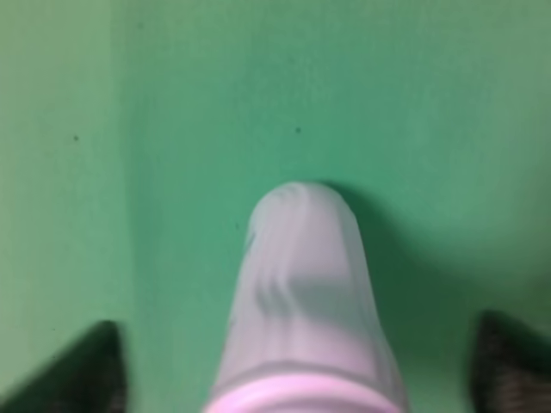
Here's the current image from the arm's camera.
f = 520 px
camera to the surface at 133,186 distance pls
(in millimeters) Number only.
197
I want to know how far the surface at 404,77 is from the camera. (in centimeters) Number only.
18.5
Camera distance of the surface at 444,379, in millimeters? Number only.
222
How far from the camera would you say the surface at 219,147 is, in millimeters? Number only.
193
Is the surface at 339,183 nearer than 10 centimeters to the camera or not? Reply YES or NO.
NO
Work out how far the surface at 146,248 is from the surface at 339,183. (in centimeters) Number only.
7.9
